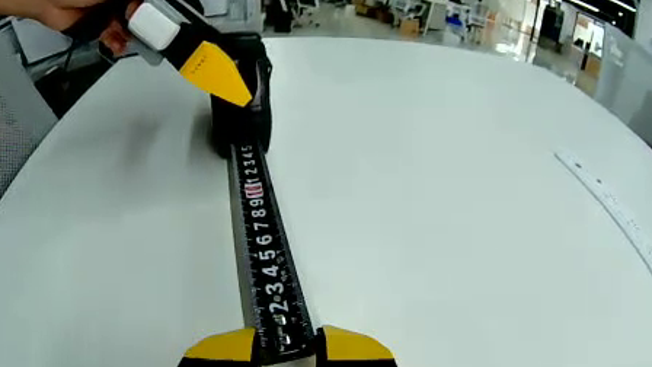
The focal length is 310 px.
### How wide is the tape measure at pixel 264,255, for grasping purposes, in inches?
1 inch

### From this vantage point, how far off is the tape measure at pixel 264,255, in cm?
15 centimeters

